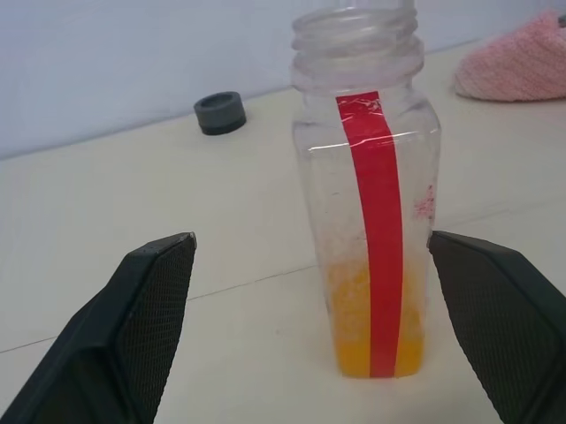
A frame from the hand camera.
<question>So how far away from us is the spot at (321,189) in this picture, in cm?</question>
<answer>Maybe 11.3cm.</answer>
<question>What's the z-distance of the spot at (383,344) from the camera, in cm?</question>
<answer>That's 15.4cm.</answer>
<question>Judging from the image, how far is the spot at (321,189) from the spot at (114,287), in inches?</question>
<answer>2.7in</answer>
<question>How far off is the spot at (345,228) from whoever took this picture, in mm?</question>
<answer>Close to 119mm.</answer>
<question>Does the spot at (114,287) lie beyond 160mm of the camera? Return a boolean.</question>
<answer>False</answer>
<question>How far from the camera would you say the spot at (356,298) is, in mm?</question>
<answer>About 140mm.</answer>
